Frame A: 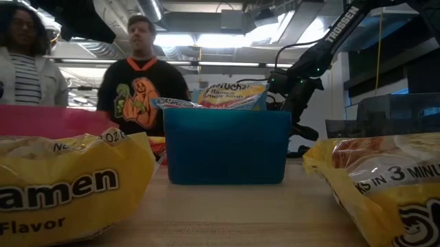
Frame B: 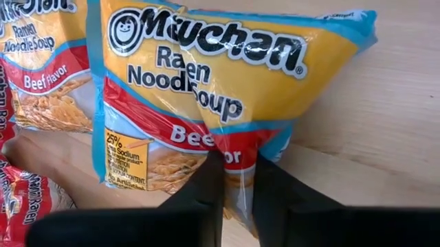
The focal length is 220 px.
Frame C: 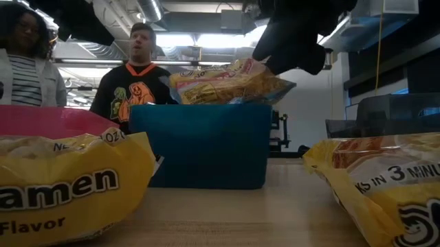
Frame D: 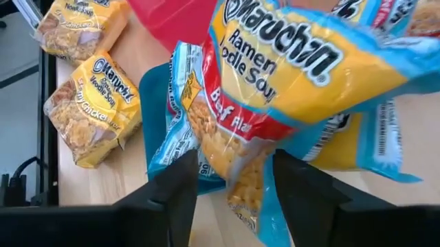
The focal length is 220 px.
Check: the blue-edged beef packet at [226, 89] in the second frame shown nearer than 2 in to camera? No
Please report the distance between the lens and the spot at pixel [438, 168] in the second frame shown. 3.9 in
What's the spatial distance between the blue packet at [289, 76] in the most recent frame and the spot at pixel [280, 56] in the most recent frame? 0.4 in
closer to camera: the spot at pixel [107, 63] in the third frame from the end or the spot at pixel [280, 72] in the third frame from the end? The spot at pixel [280, 72] in the third frame from the end
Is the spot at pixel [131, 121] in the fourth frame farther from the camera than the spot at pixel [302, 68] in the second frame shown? Yes
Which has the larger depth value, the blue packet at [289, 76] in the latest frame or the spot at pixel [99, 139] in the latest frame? The spot at pixel [99, 139] in the latest frame
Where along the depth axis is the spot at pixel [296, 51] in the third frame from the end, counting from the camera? 3.0 in
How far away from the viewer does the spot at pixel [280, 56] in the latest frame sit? 3.5 in
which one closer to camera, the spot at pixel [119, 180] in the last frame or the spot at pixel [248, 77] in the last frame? The spot at pixel [248, 77] in the last frame
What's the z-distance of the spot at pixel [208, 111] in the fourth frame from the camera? 4.4 in
